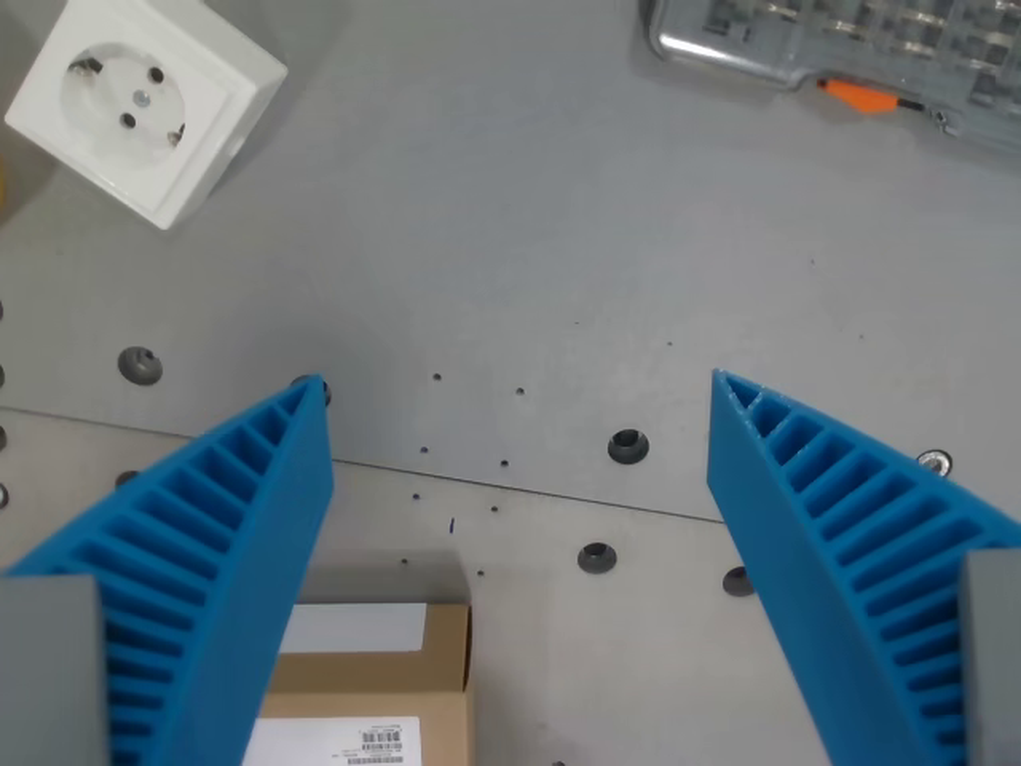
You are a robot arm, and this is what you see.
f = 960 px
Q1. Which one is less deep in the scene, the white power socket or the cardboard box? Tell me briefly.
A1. The white power socket, it seems.

